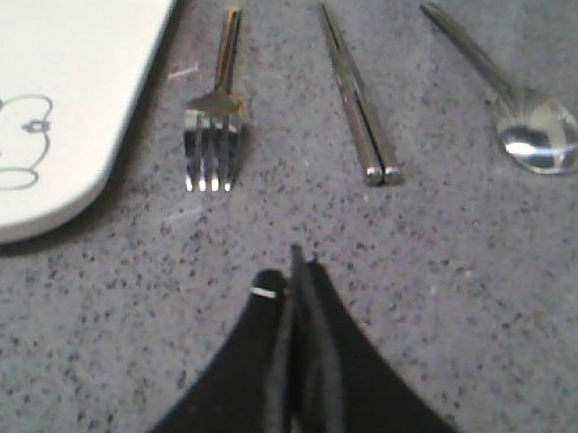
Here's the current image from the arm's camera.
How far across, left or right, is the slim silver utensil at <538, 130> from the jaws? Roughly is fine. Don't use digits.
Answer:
eleven centimetres right
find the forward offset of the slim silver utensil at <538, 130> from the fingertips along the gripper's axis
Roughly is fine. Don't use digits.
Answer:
seventeen centimetres
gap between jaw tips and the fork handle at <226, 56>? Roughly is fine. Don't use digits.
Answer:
twenty-four centimetres
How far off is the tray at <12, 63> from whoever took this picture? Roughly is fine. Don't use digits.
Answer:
thirty-three centimetres
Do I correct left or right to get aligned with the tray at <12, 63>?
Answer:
left
